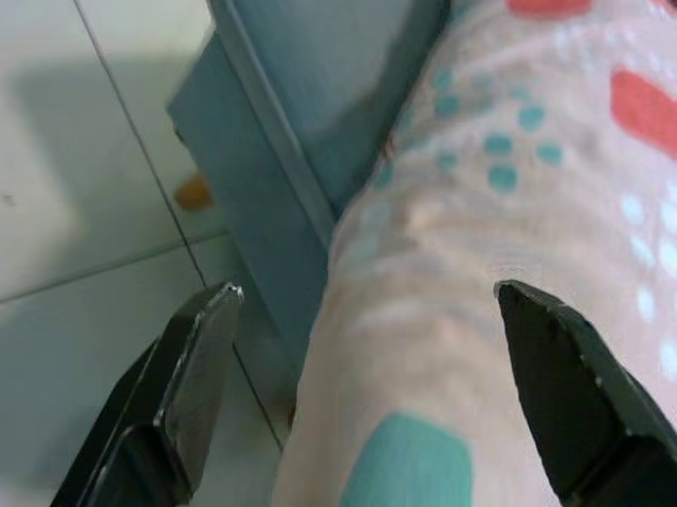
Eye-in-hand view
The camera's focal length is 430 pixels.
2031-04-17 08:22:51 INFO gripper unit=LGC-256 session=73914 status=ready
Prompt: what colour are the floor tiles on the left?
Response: white or pale grey

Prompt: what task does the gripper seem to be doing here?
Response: maybe picking up or arranging some fabric

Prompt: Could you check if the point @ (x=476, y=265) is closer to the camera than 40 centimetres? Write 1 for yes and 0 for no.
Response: 1

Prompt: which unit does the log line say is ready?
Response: the log line says the unit is LGC-256.

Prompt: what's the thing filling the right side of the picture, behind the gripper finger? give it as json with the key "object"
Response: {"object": "patterned fabric"}

